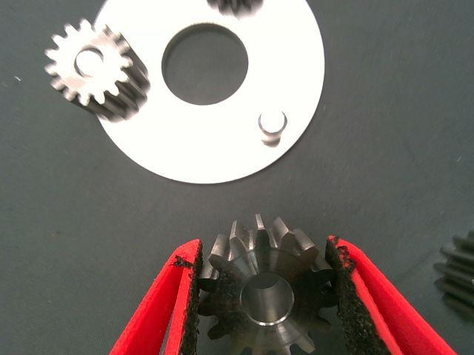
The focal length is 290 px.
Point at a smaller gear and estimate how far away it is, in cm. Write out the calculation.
Position in the image: (96, 69)
Edges: (80, 105), (115, 33)
Span in pixels = sqrt((115 - 80)^2 + (105 - 33)^2) = 80 px
Physical span ≈ 4.0 cm
Depth = focal length * physical span / span in pixels = 290 * 4.0 / 80 = 14.5 cm
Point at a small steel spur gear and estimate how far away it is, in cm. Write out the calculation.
Position in the image: (270, 313)
Edges: (199, 284), (328, 284)
Span in pixels = 328 - 199 = 129 px
Physical span ≈ 3.8 cm
Depth = focal length * physical span / span in pixels = 290 * 3.8 / 129 = 8.5 cm
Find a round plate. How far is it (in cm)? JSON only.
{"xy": [185, 142], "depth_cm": 16.4}
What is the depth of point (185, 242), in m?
0.166
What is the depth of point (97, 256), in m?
0.166
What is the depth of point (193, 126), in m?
0.165
